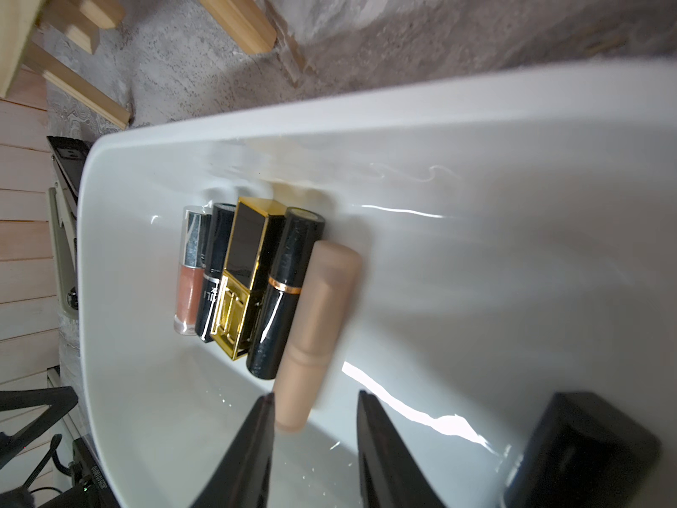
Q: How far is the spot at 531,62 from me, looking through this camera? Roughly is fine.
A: Looks like 9 centimetres.
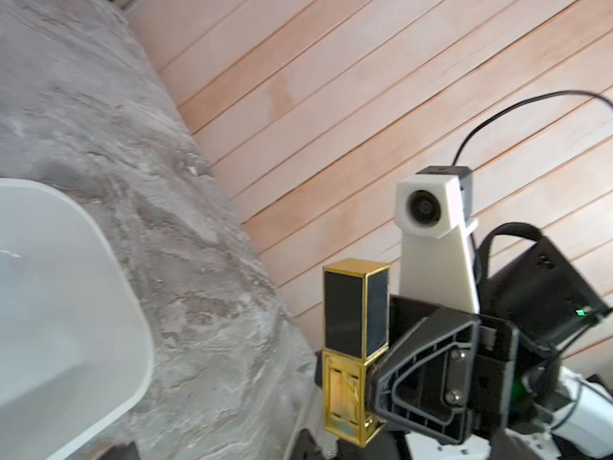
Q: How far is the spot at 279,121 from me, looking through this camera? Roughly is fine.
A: Looks like 72 centimetres.
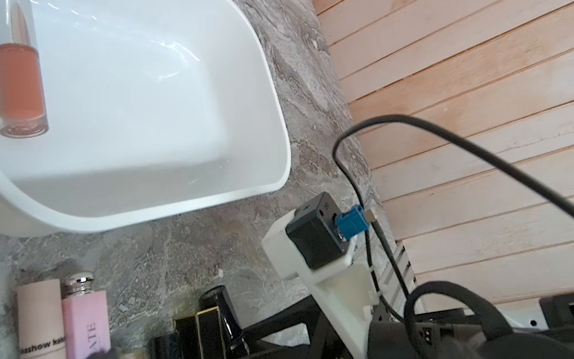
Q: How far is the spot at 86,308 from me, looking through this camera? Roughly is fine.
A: Looks like 20 centimetres.
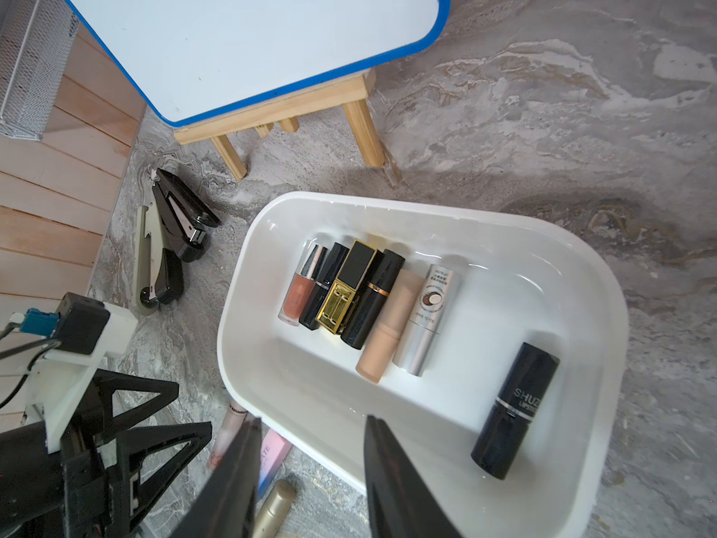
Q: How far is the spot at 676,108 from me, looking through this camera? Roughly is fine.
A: Looks like 21 centimetres.
